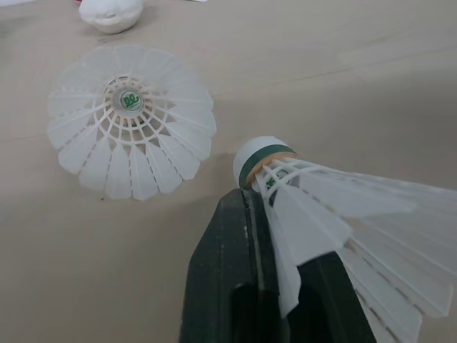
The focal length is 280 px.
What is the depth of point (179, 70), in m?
0.139
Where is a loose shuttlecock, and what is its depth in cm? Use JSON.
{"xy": [131, 121], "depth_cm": 13.6}
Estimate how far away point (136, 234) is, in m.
0.104
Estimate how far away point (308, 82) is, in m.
0.174
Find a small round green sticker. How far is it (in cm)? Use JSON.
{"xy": [129, 101], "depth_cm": 13.6}
